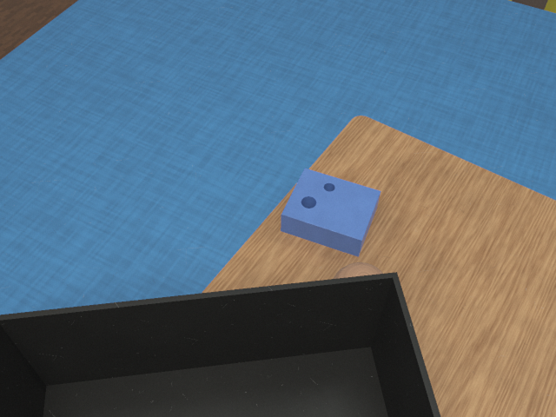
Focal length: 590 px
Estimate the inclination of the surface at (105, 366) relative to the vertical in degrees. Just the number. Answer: 0
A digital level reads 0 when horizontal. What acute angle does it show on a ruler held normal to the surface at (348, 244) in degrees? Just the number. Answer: 0
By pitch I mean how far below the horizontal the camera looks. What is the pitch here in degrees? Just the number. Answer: 52
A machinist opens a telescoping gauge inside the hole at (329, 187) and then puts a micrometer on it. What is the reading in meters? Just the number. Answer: 0.010
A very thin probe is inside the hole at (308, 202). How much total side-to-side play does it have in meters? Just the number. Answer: 0.014
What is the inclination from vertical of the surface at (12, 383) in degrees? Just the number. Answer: 0
